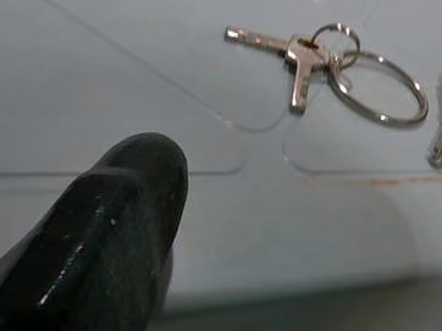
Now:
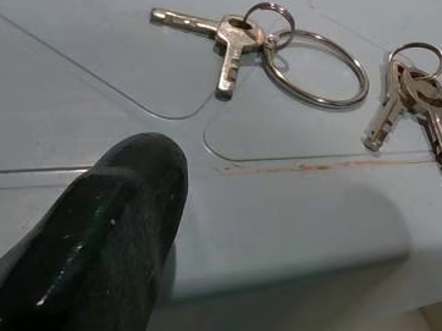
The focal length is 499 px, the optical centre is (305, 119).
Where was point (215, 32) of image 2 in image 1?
[284, 51]
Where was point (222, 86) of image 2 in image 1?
[296, 101]
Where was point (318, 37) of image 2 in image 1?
[380, 58]
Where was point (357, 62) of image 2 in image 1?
[415, 83]
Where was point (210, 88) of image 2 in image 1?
[284, 103]
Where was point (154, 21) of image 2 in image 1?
[228, 39]
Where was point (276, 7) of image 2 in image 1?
[342, 29]
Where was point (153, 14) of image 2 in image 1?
[227, 32]
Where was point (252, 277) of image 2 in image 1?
[339, 283]
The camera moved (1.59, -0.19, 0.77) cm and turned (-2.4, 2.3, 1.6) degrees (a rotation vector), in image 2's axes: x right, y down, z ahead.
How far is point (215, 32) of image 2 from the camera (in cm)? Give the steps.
Match in image 1: (284, 51)
Lens distortion: small
Without the rotation = (284, 51) rotated by (2.4, -2.3, -1.6) degrees = (261, 30)
Shift in x = 261 − 215 = 46 px
Pixels from centre = 261 − 305 = -44 px
Depth = (focal length × move right − pixels from centre × move ahead) ÷ shift = (499 × 1.59 − (-44) × 0.77) ÷ 46 = (793.41 − (-33.88)) ÷ 46 = 827.29 ÷ 46 = 18.0 cm
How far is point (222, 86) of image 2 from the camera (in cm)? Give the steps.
Match in image 1: (296, 101)
Lens distortion: small
Without the rotation = (296, 101) rotated by (2.4, -2.3, -1.6) degrees = (275, 81)
Shift in x = 275 − 222 = 53 px
Pixels from centre = 275 − 305 = -30 px
Depth = (focal length × move right − pixels from centre × move ahead) ÷ shift = (499 × 1.59 − (-30) × 0.77) ÷ 53 = (793.41 − (-23.1)) ÷ 53 = 816.51 ÷ 53 = 15.4 cm
